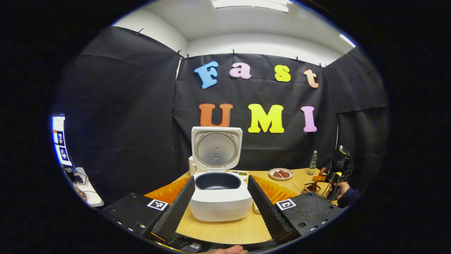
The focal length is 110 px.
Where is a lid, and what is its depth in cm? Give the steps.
Location: (215, 140)
Edges: (191, 149), (240, 149)
Span in pixels = 240 − 191 = 49 px
True span ≈ 22.1 cm
Distance = focal length × true span / span in pixels = 110 × 22.1 / 49 = 49.6 cm
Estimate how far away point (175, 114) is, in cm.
101.1
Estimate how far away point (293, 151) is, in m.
0.907
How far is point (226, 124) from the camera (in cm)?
100.4
